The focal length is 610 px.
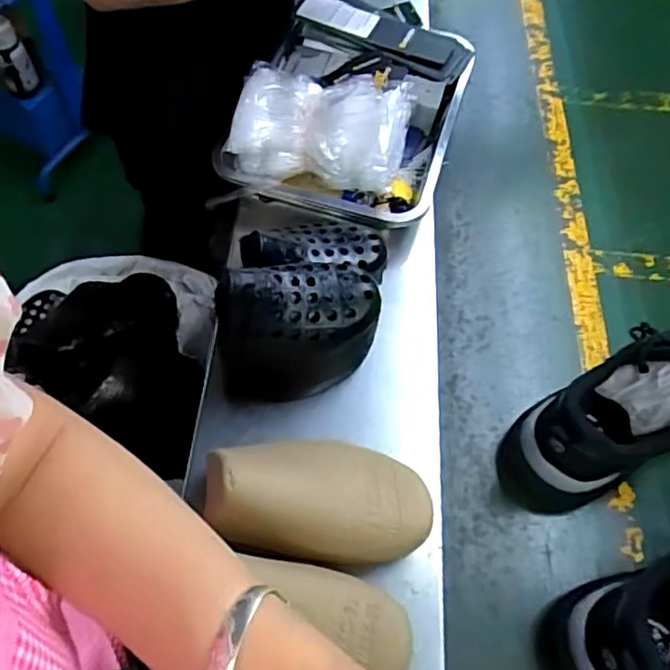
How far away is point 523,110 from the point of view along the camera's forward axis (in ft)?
2.85

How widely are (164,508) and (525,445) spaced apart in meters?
0.39

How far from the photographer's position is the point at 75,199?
152.3 centimetres

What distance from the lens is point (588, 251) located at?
752mm

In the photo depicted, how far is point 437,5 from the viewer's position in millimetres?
961

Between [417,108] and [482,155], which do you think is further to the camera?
[482,155]

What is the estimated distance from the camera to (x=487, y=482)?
2.027 ft

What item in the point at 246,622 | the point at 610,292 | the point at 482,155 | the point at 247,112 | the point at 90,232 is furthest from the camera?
the point at 90,232

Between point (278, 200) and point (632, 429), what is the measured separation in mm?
447

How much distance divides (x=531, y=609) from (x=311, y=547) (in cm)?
21.1

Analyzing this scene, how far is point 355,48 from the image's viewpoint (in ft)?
2.64

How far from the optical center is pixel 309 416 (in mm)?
615

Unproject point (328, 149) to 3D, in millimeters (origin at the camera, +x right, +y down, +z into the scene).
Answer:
(-8, -204, 661)

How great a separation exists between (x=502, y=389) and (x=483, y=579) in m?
0.19

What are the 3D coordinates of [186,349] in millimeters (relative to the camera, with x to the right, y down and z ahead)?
(-238, 23, 965)

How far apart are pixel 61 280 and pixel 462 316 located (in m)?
0.63

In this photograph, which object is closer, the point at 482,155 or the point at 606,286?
the point at 606,286

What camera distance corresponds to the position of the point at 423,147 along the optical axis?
0.77 metres

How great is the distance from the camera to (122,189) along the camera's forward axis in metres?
1.50

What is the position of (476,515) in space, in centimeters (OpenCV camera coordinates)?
(13.1, 16.8, 59.9)

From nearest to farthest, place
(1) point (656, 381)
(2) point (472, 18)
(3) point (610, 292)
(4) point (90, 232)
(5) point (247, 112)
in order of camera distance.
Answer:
(1) point (656, 381) < (5) point (247, 112) < (3) point (610, 292) < (2) point (472, 18) < (4) point (90, 232)

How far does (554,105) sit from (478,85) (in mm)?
108

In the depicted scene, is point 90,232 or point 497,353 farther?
point 90,232
